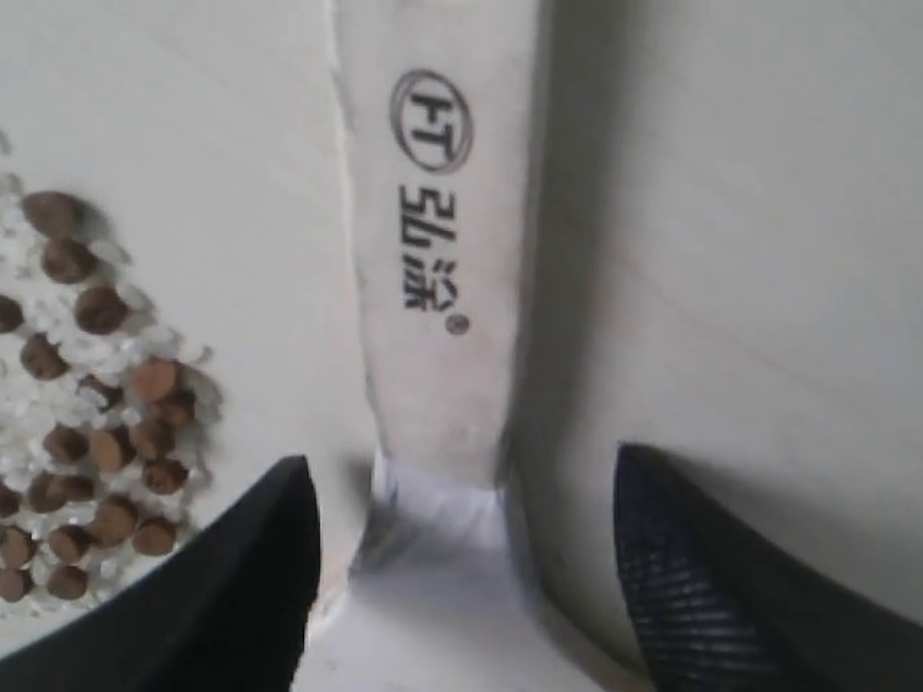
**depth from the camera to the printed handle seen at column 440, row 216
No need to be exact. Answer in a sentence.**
I'd say 4 inches.

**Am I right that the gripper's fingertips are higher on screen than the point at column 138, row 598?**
Yes.

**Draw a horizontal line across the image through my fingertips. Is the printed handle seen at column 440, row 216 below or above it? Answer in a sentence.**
In the image, the printed handle seen at column 440, row 216 is above the fingertips.

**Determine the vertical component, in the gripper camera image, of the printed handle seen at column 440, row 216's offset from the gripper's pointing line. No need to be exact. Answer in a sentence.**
Shift 2 inches up to line up.

